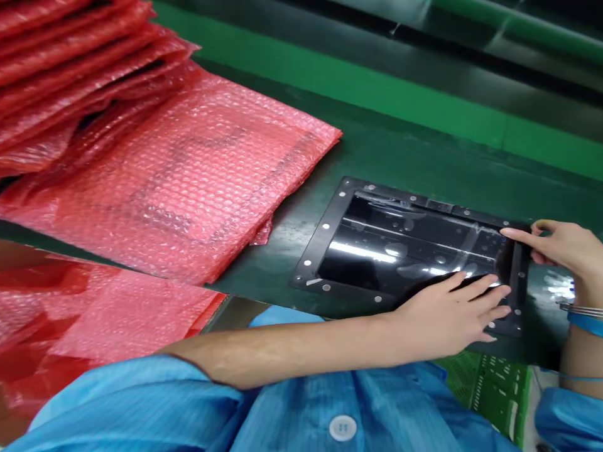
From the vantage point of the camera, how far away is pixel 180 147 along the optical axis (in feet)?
0.950

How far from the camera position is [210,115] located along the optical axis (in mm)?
293

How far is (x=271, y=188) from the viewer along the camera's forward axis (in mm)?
258

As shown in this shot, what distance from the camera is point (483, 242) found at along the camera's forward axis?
0.220 meters

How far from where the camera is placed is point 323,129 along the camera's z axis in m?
0.265

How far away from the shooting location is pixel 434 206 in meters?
0.250

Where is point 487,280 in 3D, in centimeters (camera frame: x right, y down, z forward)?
(21.1, 8.6, 19.1)

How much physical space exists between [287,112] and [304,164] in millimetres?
93

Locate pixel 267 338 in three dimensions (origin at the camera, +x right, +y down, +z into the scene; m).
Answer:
(-0.029, 0.137, 0.213)

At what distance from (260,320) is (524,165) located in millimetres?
571

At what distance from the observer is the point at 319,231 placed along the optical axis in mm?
258

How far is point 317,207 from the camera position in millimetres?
284

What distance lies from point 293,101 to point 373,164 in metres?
0.176

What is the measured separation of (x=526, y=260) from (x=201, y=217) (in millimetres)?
402

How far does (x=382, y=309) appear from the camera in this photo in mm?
219

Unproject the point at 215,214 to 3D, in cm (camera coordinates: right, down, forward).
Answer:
(-8.5, -1.6, 25.8)

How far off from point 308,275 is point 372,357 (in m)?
0.117

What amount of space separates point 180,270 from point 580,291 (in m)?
0.421
